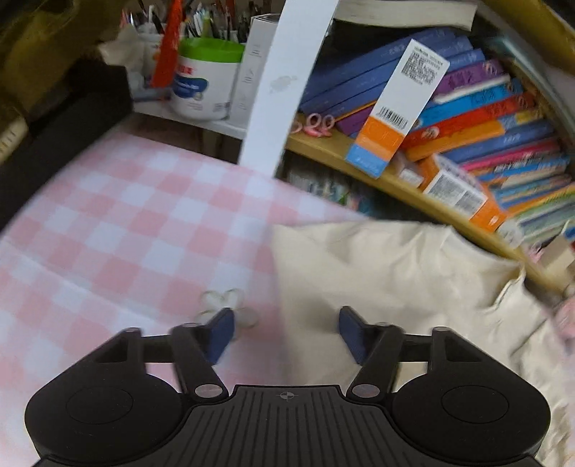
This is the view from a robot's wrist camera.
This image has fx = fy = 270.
Quick one: depth of point x=348, y=141? Answer in a sentence. Answer: It's about 295 mm away.
What's the depth to point x=323, y=218? Tell me briefly. Answer: Roughly 255 mm from the viewpoint.
Point x=241, y=163 closer than 600 mm to the lens? Answer: Yes.
What's the z-distance of point x=454, y=228 from the camera? Tell me briefly. Answer: Depth: 298 mm.
Compute the depth of point x=224, y=369 in camera coordinates. Answer in a sentence. Answer: That's 140 mm.
What's the range from the camera to point x=186, y=40? Tell me briefly. Answer: Looks like 246 mm.
how far is point x=241, y=163 from point x=224, y=369 in real life
Tell me briefly. Answer: Estimated: 201 mm.
